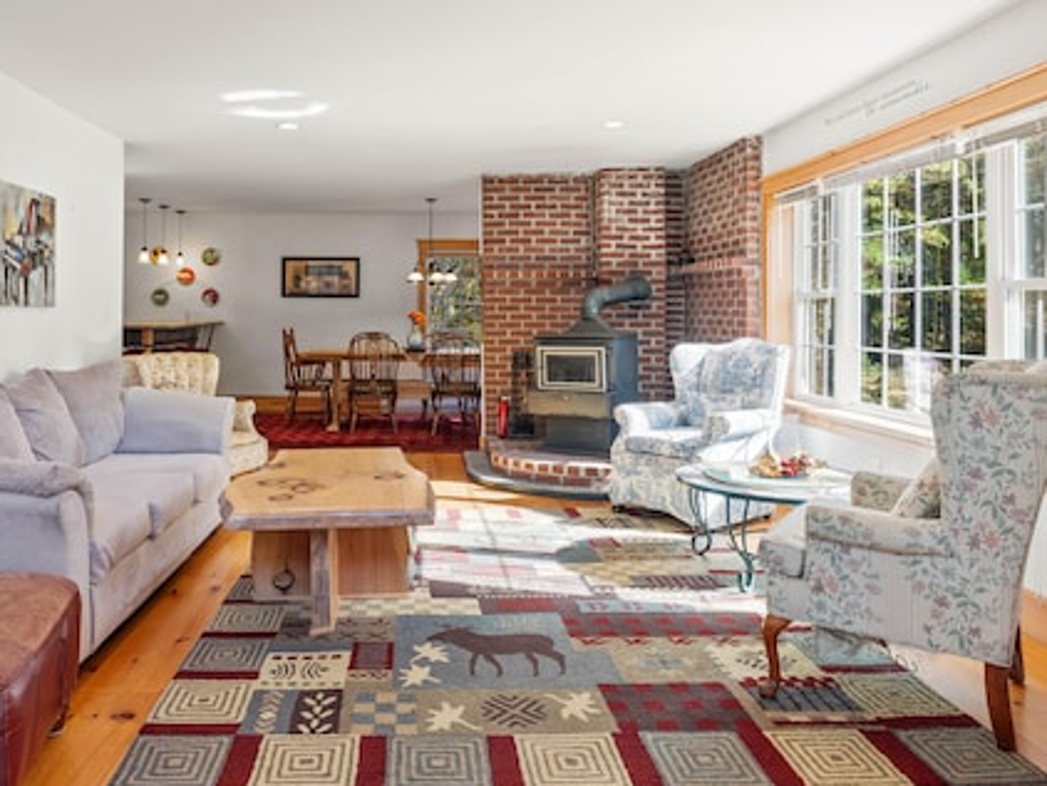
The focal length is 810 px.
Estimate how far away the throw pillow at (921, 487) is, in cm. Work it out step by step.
Edge pixels: (936, 459), (902, 517)
True span ≈ 20.1 cm
Span in the image = √((936 − 902)² + (517 − 459)²) = 67 px
Distance from the camera = focal length × true span ÷ span in the image = 810 × 20.1 ÷ 67 = 243.0 cm
